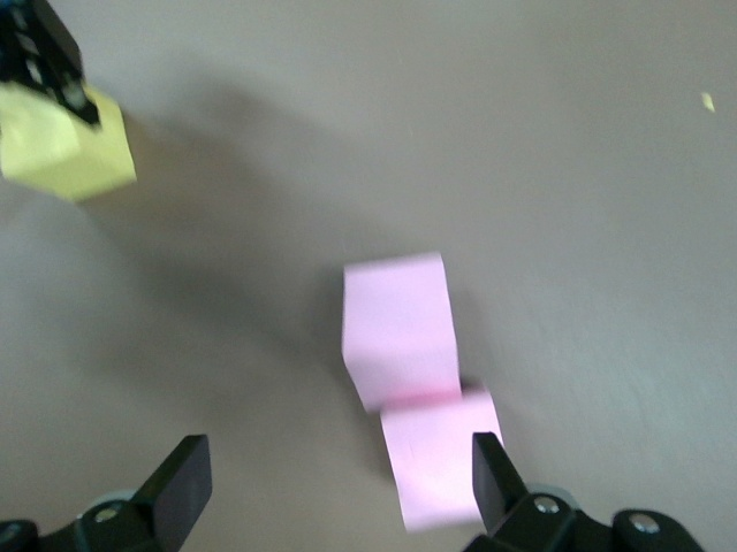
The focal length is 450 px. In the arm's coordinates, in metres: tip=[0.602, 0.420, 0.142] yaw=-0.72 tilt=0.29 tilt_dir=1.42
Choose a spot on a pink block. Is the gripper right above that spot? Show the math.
Pink block: at (400, 353)
Spot straight below the gripper: (379, 400)
Error right in the picture ≈ 0.015 m
Error up in the picture ≈ 0.028 m
Picture right, in the arm's axes = (cos(yaw), sin(yaw)) = (cos(-0.72), sin(-0.72)) = (0.752, -0.659)
Picture up, in the arm's axes = (-sin(yaw), cos(yaw)) = (0.659, 0.752)
Move = error right * picture right + error up * picture up = 0.015 * (0.752, -0.659) + 0.028 * (0.659, 0.752) = (0.030, 0.011) m
Goal = tip + move = (0.602, 0.420) + (0.030, 0.011) = (0.632, 0.431) m
Length of the move = sqrt(0.030^2 + 0.011^2) = 0.032 m
Lined up (within 0.02 m)? 0.032 >= 0.02, so no
